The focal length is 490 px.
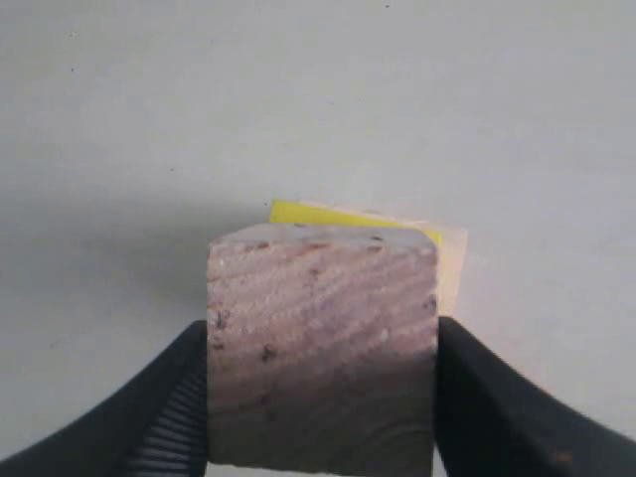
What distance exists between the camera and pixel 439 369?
93mm

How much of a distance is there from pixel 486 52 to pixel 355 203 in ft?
0.391

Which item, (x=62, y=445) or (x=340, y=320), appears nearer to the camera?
(x=62, y=445)

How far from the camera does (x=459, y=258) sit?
285 mm

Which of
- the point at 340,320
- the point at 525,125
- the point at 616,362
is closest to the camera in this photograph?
the point at 340,320

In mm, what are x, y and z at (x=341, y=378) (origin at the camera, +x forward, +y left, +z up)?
(94, -5, -30)

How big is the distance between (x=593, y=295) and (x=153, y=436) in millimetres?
260

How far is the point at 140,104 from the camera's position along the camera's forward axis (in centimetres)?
36.2

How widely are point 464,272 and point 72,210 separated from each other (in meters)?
0.285

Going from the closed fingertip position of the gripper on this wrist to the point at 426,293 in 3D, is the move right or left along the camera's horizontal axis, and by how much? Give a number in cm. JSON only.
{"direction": "right", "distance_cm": 1.9}

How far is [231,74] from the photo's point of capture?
34.4cm

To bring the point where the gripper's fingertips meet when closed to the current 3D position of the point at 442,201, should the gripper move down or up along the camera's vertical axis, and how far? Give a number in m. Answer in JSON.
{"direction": "up", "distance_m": 0.044}

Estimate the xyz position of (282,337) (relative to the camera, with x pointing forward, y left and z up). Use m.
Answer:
(0.094, 0.006, -0.023)

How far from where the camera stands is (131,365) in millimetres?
344

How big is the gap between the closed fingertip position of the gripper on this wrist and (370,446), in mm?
29

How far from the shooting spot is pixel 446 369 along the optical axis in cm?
9.3

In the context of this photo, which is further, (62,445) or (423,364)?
(423,364)

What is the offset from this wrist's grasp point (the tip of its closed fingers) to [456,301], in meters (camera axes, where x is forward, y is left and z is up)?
(0.168, -0.081, -0.015)

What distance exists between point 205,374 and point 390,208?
22.1 centimetres

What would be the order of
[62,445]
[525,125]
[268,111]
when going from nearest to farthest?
[62,445] → [525,125] → [268,111]

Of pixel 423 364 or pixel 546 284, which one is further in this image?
pixel 546 284

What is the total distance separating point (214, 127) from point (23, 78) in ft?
0.586

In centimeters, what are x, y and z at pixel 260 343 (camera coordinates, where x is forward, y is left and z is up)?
(9.4, 1.1, -2.4)

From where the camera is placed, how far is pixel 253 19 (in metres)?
0.343

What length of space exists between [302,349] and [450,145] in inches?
9.03

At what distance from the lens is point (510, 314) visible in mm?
277

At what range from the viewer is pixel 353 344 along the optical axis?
3.66 inches
